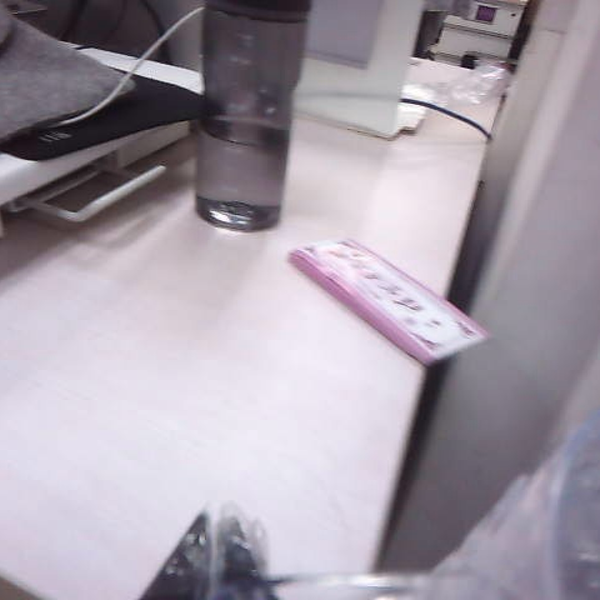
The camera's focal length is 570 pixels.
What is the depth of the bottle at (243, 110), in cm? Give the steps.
True span ≈ 6.2 cm
Edges: (204, 105), (291, 117)
Span in pixels = √((291 - 204)² + (117 - 105)²) = 88 px
Depth = focal length · true span / span in pixels = 570 · 6.2 / 88 = 40.2 cm
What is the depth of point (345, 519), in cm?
23.8
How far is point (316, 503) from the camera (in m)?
0.242
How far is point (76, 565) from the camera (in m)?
0.206
